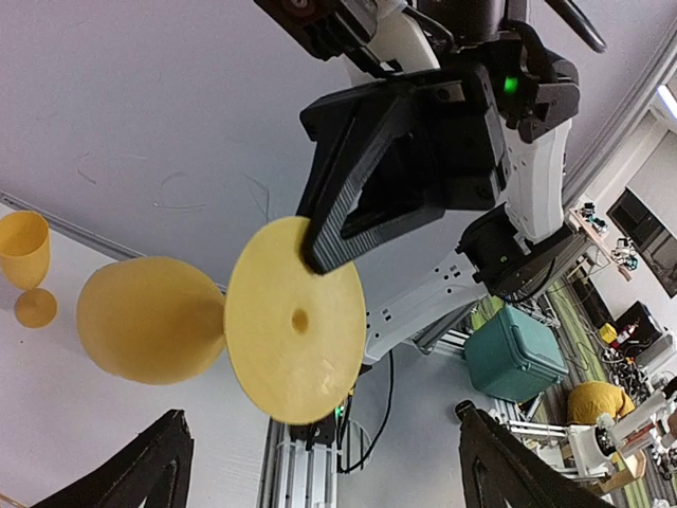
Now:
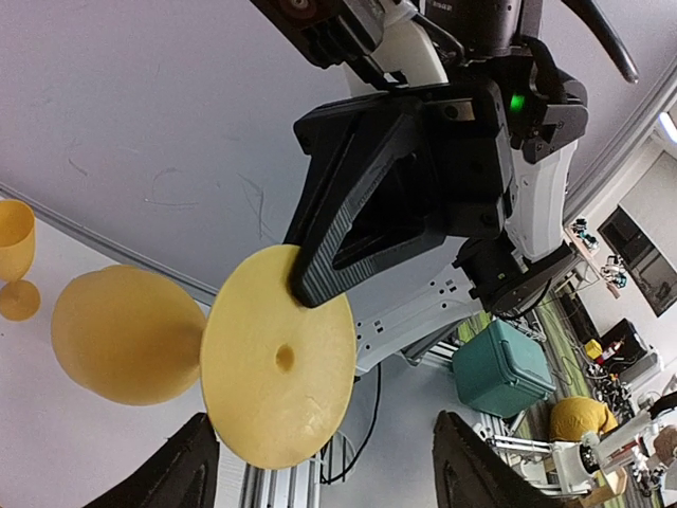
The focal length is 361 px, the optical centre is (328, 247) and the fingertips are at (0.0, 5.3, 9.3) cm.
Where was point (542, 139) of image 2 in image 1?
[536, 118]
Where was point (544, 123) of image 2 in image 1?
[537, 102]
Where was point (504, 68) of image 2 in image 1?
[494, 52]
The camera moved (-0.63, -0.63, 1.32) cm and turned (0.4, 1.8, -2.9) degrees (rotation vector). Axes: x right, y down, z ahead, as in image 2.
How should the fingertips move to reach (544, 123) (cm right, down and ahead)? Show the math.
Match in image 1: (537, 102)
Lens distortion: too large to triangulate
Depth by eye ≈ 19.4 cm
Right of the camera ≈ 13.9 cm
Down from the camera ≈ -8.0 cm
Offset = (right, down, depth) - fingertips = (13.9, -8.0, 19.4) - (0.0, 5.3, 9.3) = (13.9, -13.3, 10.1) cm
Would the fingertips close on that exact spot? no
